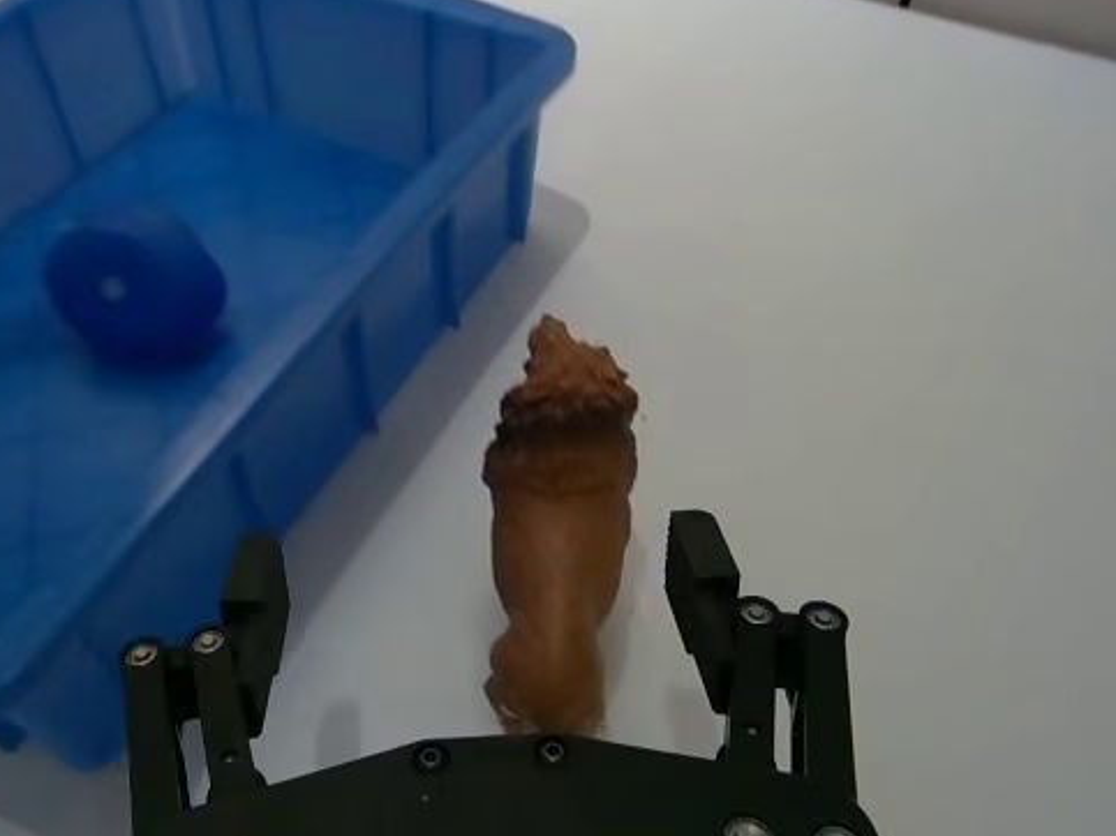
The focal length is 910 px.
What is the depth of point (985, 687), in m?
0.22
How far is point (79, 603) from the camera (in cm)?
15.8
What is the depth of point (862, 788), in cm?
20.1
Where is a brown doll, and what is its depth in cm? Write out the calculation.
Location: (558, 506)
Endpoints: (493, 525), (629, 525)
Apparent size = 629 - 493 = 136 px
Real size ≈ 2.9 cm
Depth = focal length · real size / apparent size = 910 · 2.9 / 136 = 19.4 cm
